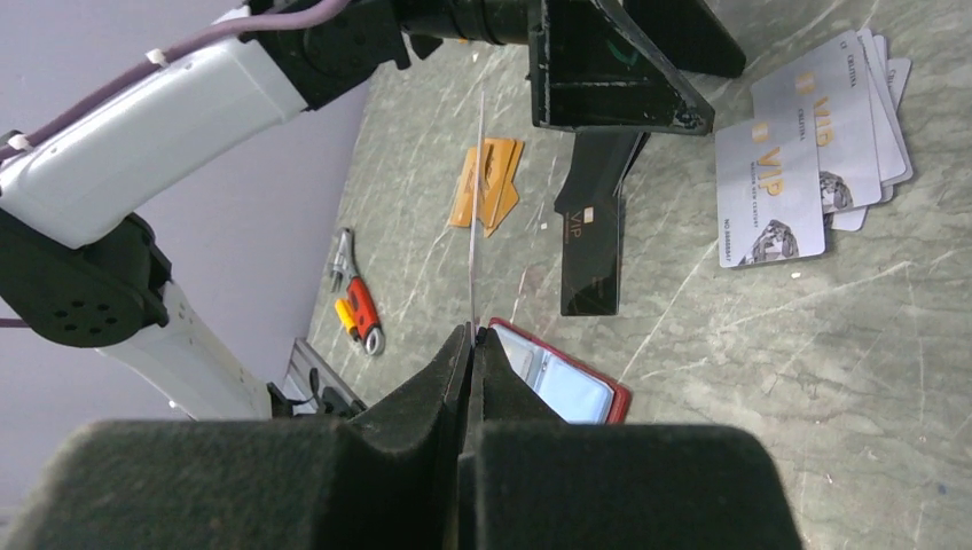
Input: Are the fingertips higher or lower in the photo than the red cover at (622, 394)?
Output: higher
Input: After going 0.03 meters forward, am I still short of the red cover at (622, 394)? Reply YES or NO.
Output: YES
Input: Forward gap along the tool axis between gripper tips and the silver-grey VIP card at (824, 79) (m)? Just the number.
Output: 0.162
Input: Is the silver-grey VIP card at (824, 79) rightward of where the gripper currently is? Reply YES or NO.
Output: YES
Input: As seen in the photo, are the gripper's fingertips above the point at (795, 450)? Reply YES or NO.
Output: YES
